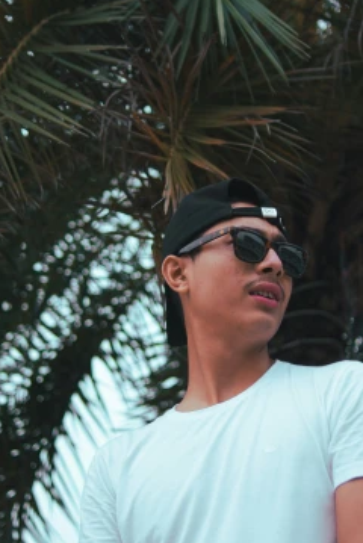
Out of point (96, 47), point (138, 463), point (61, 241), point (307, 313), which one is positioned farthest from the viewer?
point (61, 241)

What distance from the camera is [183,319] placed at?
261 centimetres

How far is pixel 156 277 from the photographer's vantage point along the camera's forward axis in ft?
18.8

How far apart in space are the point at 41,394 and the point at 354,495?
4140mm

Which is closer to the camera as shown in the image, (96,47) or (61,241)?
(96,47)

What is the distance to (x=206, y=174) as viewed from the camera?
3995 millimetres

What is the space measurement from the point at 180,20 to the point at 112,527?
2.16 m

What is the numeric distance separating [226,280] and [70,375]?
12.2 ft

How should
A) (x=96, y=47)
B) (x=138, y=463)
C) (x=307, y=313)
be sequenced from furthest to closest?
(x=307, y=313), (x=96, y=47), (x=138, y=463)

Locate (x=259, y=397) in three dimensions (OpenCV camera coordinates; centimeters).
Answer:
(16, 25, 223)

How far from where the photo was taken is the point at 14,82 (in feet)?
12.5

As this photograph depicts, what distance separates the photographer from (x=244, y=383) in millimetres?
2342

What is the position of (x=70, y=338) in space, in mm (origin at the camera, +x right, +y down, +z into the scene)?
(-617, 369, 6157)

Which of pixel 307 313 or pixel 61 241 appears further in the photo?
pixel 61 241

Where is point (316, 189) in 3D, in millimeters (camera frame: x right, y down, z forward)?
(576, -348, 4729)

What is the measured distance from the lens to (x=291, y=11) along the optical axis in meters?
4.73

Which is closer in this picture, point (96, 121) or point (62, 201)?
point (96, 121)

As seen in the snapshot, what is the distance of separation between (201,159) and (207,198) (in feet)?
3.39

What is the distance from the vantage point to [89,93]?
431 cm

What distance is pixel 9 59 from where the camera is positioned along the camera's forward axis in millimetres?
3848

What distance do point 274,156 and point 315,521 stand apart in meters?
2.08

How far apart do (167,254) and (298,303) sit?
7.20 ft

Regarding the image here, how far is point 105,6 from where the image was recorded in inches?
166
